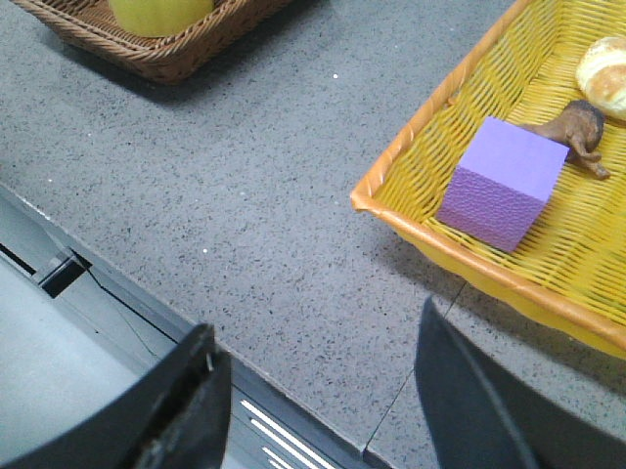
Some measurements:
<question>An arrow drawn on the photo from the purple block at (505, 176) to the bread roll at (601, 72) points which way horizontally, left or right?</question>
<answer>Right.</answer>
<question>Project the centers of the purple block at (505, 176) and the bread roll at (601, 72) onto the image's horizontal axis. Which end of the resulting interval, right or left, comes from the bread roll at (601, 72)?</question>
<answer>Right.</answer>
